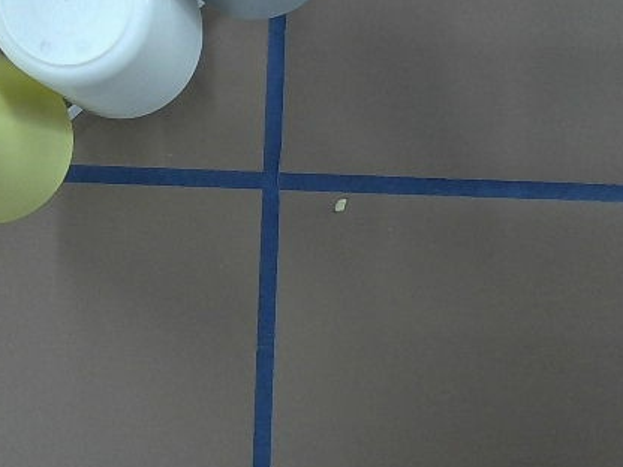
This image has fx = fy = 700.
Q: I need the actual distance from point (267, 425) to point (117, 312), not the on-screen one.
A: around 10.4 cm
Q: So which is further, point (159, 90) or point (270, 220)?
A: point (270, 220)
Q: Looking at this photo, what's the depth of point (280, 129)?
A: around 38.5 cm
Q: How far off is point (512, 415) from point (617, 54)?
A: around 20.9 cm
